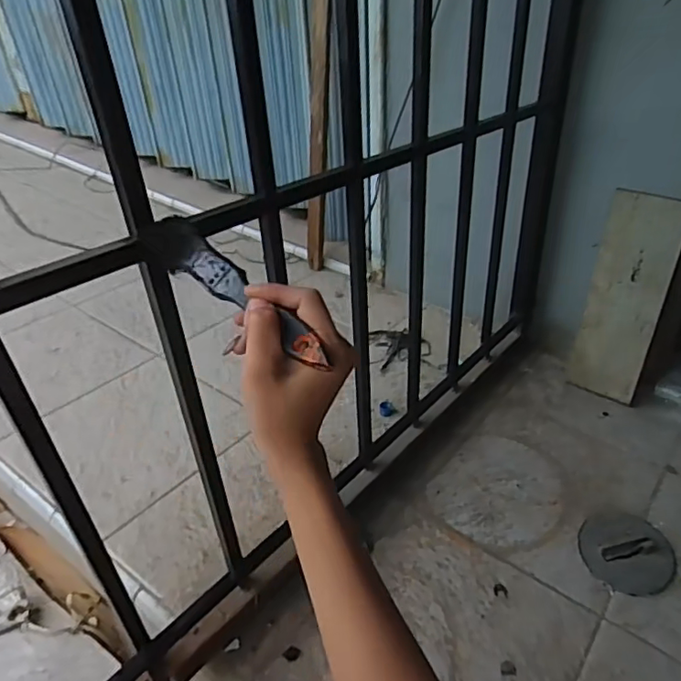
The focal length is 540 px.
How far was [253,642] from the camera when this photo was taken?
653mm

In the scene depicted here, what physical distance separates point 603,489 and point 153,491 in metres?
0.675

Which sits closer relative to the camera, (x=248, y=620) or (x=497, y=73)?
(x=248, y=620)

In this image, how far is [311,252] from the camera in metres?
1.327

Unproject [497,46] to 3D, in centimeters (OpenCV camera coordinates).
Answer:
(21.5, -39.5, 71.2)

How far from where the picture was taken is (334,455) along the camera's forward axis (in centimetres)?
88.0

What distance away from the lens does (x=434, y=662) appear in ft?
2.001

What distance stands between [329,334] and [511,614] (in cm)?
50.4

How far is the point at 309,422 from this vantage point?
1.173 feet

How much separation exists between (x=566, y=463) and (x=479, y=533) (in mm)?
205

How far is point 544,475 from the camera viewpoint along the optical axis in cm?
80.4

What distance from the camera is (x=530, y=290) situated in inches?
39.33

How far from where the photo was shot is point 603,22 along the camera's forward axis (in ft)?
2.428

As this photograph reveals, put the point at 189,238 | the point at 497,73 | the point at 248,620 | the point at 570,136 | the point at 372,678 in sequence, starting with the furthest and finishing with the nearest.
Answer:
the point at 570,136 → the point at 497,73 → the point at 248,620 → the point at 189,238 → the point at 372,678

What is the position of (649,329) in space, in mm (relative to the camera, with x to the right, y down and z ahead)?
(516, -17, 834)

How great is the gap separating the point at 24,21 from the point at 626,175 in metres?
1.865

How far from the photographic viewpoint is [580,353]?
0.950 metres

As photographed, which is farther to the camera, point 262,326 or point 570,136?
point 570,136

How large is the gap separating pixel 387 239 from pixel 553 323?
41.5cm

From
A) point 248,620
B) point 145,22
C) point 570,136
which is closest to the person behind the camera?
point 248,620

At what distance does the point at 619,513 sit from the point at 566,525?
0.292 feet

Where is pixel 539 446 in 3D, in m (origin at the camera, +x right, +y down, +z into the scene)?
(0.335, 0.177, 0.864)

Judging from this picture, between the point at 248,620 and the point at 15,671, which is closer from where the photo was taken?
the point at 248,620
